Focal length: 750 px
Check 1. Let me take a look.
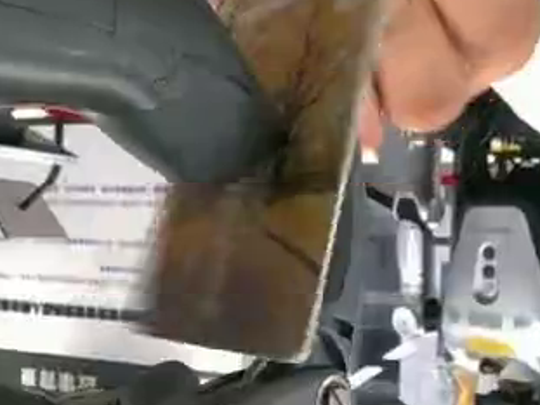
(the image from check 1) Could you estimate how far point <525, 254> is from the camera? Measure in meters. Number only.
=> 1.64
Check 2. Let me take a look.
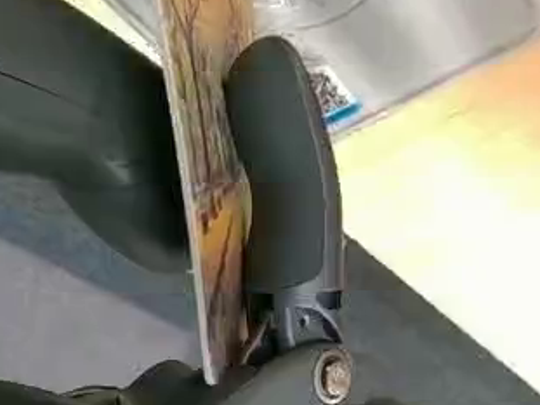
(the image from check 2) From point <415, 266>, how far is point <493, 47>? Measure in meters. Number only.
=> 0.14
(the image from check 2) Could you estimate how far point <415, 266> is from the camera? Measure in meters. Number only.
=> 0.30
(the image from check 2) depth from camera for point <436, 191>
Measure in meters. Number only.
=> 0.27
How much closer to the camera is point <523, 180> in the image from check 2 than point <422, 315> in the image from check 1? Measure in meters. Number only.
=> 1.65
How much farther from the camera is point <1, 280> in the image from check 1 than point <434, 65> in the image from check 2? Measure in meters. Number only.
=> 5.30
